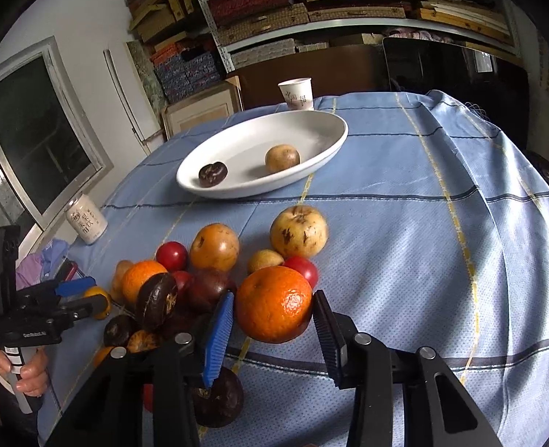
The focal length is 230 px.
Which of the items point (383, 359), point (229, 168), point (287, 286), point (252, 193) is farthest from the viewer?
point (229, 168)

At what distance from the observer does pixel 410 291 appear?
131 mm

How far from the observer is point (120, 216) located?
0.36 meters

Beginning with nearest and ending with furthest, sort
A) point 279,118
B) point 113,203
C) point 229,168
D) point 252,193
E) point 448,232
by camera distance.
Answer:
point 448,232 → point 252,193 → point 229,168 → point 279,118 → point 113,203

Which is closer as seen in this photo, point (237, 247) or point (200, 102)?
point (237, 247)

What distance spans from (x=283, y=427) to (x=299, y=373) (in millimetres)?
37

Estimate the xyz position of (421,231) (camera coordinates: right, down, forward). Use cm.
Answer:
(12.6, 0.4, 16.3)

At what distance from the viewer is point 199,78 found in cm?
128.6

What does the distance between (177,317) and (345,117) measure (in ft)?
1.43

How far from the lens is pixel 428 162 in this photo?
0.23m

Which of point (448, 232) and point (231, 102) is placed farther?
point (231, 102)

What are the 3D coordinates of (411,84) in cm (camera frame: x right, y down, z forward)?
(69.4, -72.5, 82.9)

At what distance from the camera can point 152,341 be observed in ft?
0.42

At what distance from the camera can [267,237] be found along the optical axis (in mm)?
210

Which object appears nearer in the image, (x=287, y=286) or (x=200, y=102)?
(x=287, y=286)

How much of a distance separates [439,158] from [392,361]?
10.79 inches

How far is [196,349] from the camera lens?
2.70 inches

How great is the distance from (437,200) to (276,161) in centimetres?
18.2

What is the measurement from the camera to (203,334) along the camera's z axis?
7.6cm

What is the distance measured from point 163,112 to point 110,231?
1.45 meters

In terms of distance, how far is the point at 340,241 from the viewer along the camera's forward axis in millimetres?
183

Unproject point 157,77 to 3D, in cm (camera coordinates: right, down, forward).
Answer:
(-90.0, -115.6, 131.0)

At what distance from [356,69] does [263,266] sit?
1264 mm
